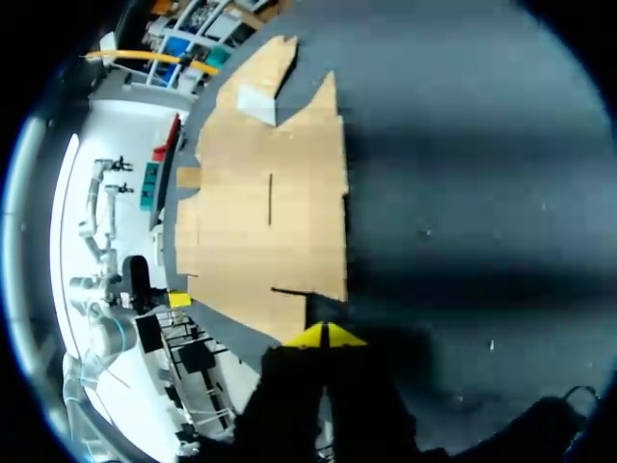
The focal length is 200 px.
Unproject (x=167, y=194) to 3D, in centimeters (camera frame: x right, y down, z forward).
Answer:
(-58.5, -20.3, 57.4)

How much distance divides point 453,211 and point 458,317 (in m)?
0.049

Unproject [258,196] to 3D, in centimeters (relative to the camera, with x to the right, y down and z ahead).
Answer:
(-5.5, -4.4, 16.3)

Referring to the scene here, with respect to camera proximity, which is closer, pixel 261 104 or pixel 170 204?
pixel 261 104

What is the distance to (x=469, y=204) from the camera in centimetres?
7.2

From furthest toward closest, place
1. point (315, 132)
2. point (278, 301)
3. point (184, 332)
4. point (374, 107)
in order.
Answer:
1. point (184, 332)
2. point (278, 301)
3. point (315, 132)
4. point (374, 107)

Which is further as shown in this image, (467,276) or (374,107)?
(374,107)

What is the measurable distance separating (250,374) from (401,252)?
2.217m

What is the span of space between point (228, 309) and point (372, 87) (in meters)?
0.242

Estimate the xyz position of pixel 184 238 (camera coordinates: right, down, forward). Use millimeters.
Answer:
(-244, -17, 296)

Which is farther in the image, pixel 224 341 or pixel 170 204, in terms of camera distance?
pixel 170 204

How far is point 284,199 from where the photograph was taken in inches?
5.59

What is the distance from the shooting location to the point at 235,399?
211.4 centimetres

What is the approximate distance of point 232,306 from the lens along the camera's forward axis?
0.630ft

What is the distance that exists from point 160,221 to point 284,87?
2.322 meters

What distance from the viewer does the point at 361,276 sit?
0.350ft

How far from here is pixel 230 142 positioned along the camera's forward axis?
212 mm

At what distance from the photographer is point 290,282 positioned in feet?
0.447

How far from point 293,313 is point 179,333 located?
281.9cm

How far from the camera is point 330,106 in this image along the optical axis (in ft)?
0.372

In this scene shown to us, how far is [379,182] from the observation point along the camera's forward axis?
10.0 cm

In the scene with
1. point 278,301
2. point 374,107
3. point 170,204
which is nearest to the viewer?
point 374,107

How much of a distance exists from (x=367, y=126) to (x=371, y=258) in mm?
77
